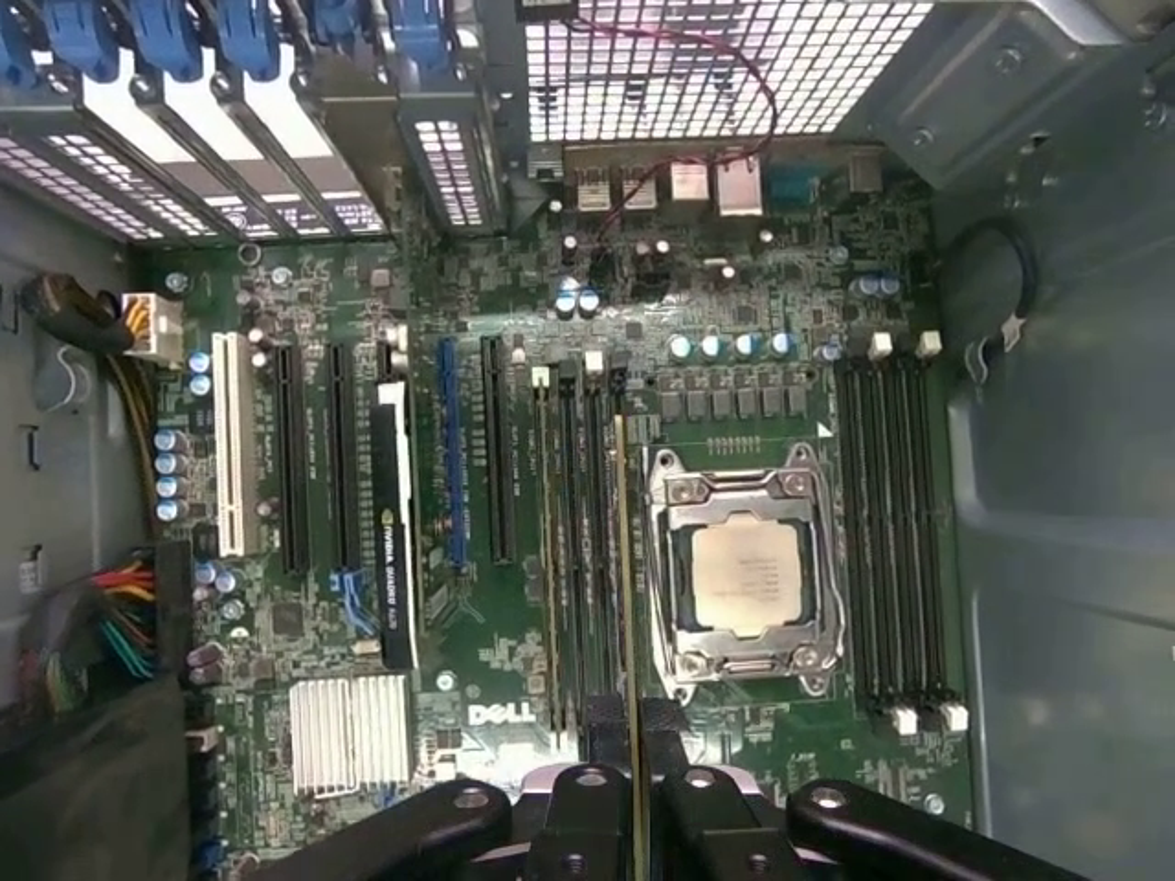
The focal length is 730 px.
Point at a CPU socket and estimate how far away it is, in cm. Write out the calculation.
Position in the image: (740, 568)
Edges: (738, 471), (750, 678)
Apparent size = sqrt((750 - 738)**2 + (678 - 471)**2) = 207 px
True size ~ 8.3 cm
Depth = focal length * true size / apparent size = 730 * 8.3 / 207 = 29.3 cm
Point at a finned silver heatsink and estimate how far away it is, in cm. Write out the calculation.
Position in the image: (349, 724)
Edges: (292, 740), (408, 733)
Apparent size = sqrt((408 - 292)**2 + (740 - 733)**2) = 116 px
True size ~ 4.4 cm
Depth = focal length * true size / apparent size = 730 * 4.4 / 116 = 27.7 cm
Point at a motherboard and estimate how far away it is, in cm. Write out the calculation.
Position in the image: (491, 485)
Edges: (194, 555), (949, 502)
Apparent size = sqrt((949 - 194)**2 + (555 - 502)**2) = 757 px
True size ~ 30.5 cm
Depth = focal length * true size / apparent size = 730 * 30.5 / 757 = 29.4 cm
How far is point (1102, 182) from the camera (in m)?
0.215
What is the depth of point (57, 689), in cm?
21.6
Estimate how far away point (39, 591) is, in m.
0.229
